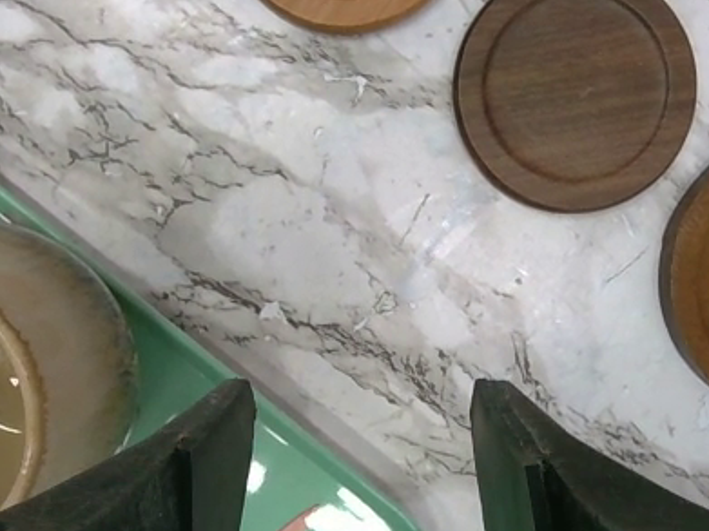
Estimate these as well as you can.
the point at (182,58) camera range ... 269 millimeters
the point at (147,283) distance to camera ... 274 millimeters
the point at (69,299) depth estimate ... 206 millimeters
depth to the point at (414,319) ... 272 millimeters
